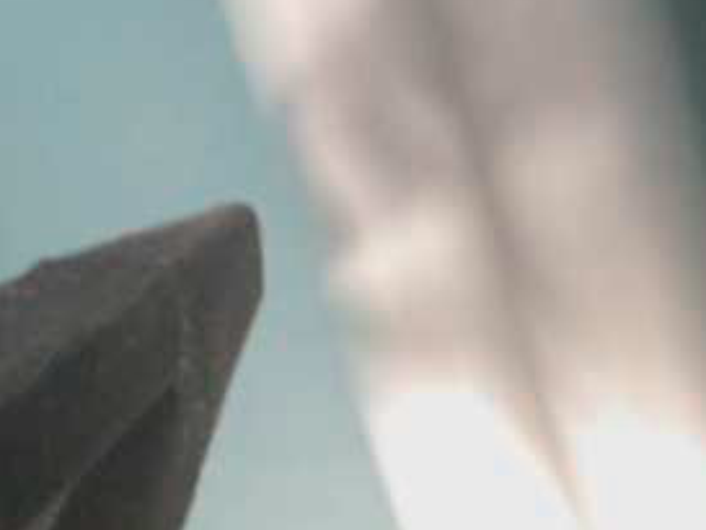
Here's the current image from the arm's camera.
From where this photo was taken, how far away is the surface at <89, 76> in inches? Round it.
Answer: Depth: 8 in.
Camera-to-surface at <239, 138> range in inches? Round it.
Answer: Somewhere near 8 in.
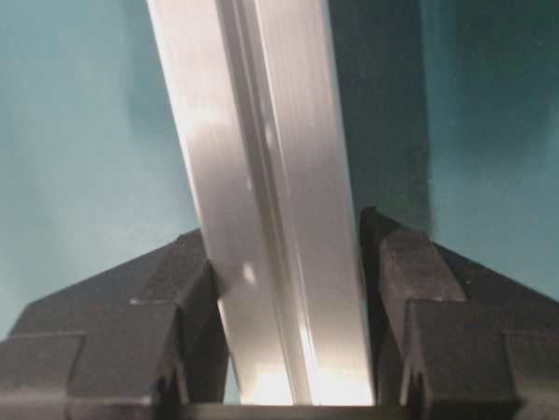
From where this photo was taken, how far away is the surface at <24, 60> in inches? Round it.
Answer: Depth: 7 in.
Camera-to-surface at <301, 200> range in inches? Round it.
Answer: Somewhere near 5 in.
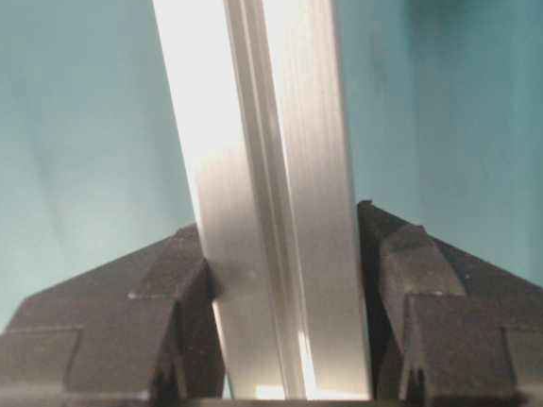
From where this photo was taken, how far away is the surface at <419, 205> in inches? Round it.
Answer: Depth: 14 in.
Camera-to-surface at <125, 40> range in inches? Round it.
Answer: Somewhere near 13 in.
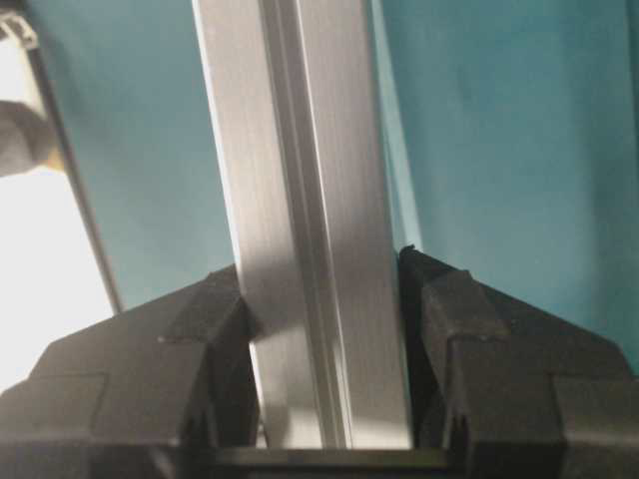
From where this photo was taken, how far away is the surface at <227, 38> in inches? Round it.
Answer: Depth: 4 in.
Camera-to-surface at <560, 168> range in inches? Round it.
Answer: Somewhere near 16 in.
